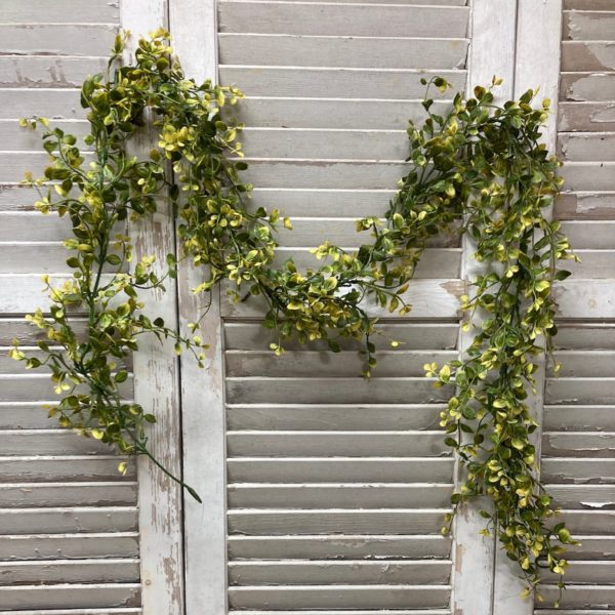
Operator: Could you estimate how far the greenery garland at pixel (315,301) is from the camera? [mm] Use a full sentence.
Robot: The estimated depth of the greenery garland at pixel (315,301) from the camera is 928 millimeters.
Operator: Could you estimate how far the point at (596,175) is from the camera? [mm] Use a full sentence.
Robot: The estimated depth of the point at (596,175) from the camera is 976 millimeters.
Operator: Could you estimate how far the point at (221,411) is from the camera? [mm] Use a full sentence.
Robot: The estimated depth of the point at (221,411) from the camera is 986 millimeters.
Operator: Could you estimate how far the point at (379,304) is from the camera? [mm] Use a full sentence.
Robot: The estimated depth of the point at (379,304) from the camera is 973 millimeters.
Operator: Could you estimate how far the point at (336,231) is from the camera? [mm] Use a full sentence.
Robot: The estimated depth of the point at (336,231) from the camera is 969 millimeters.
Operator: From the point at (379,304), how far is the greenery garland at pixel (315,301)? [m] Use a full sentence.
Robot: The distance from the point at (379,304) to the greenery garland at pixel (315,301) is 0.088 meters.
